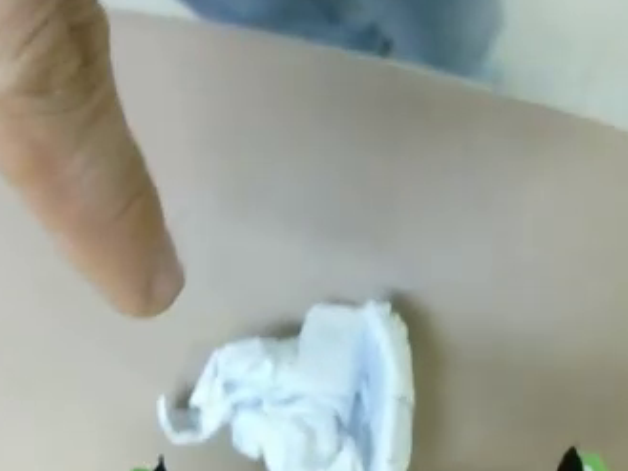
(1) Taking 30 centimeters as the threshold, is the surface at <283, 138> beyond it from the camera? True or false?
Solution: False
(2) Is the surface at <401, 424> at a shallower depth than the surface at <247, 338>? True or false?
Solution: True
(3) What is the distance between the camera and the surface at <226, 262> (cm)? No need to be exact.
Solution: 18 centimeters
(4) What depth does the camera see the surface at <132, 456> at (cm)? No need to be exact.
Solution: 19 centimeters
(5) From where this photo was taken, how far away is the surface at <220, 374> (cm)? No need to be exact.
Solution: 15 centimeters
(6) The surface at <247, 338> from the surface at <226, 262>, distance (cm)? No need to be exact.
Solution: 2 centimeters
